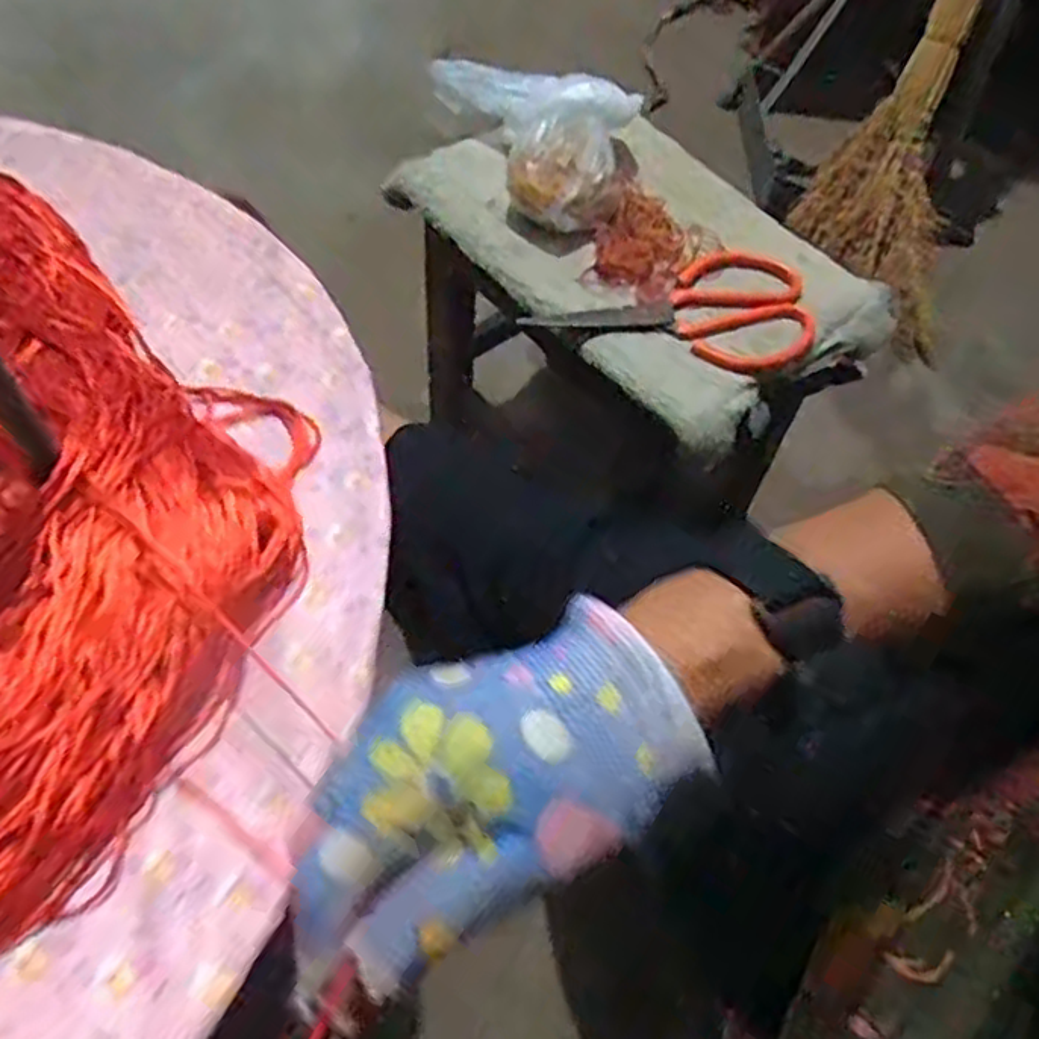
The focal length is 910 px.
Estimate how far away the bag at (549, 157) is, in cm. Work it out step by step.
Edges: (437, 97), (642, 97)
Actual size: about 15.8 cm
Size in pixels = 642 - 437 = 205 px
Depth = focal length * actual size / size in pixels = 910 * 15.8 / 205 = 70.1 cm
